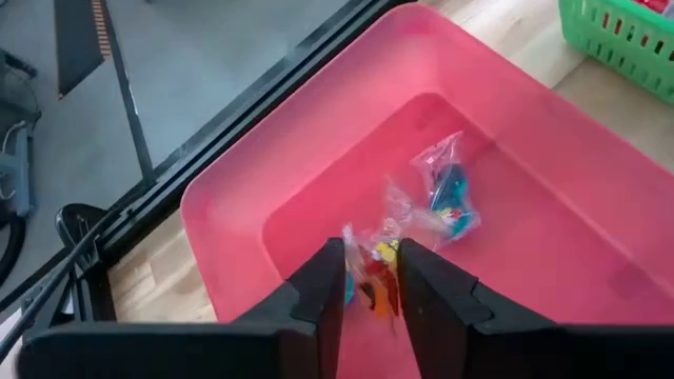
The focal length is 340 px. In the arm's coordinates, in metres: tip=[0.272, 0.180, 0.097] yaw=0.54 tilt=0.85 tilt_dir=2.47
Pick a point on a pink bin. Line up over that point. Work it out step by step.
Pink bin: pixel (253, 179)
Spot straight below the gripper: (423, 294)
Gap right in the image ≈ -0.099 m
Gap up in the image ≈ 0.074 m
Image right, in the arm's axes = (cos(yaw), sin(yaw)) = (cos(0.54), sin(0.54)) = (0.858, 0.514)
Image up, in the arm's axes = (-sin(yaw), cos(yaw)) = (-0.514, 0.858)
Move = gap right × image right + gap up × image up = -0.099 × (0.858, 0.514) + 0.074 × (-0.514, 0.858) = (-0.123, 0.013) m
New position = tip + move = (0.272, 0.180) + (-0.123, 0.013) = (0.149, 0.193) m
Length of the move = √((-0.123)² + 0.013²) = 0.124 m
Lined up already (within 0.02 m)? 0.124 ≥ 0.02, so no
